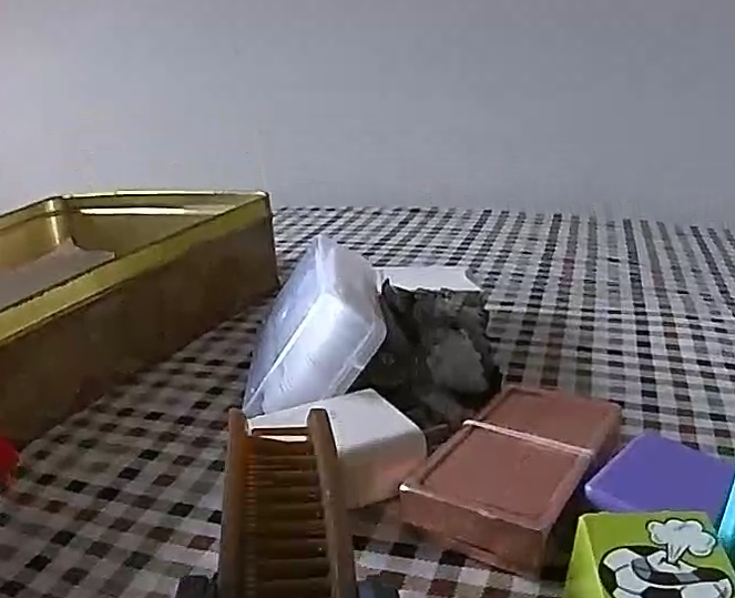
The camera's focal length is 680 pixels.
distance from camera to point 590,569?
122 millimeters
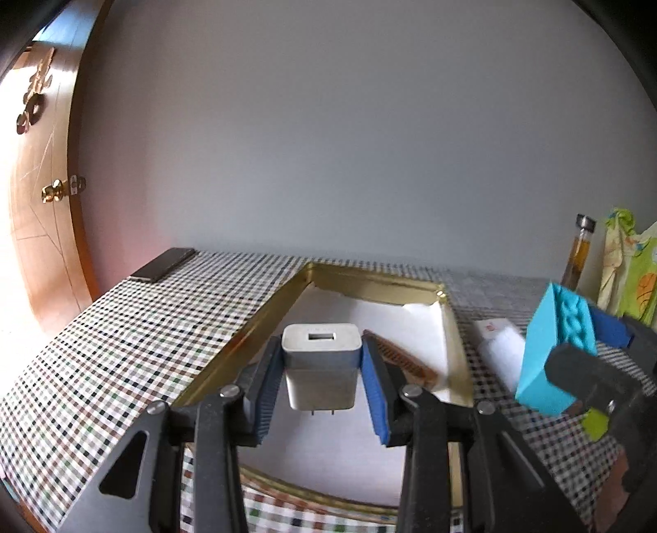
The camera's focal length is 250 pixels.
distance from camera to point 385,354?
230 millimeters
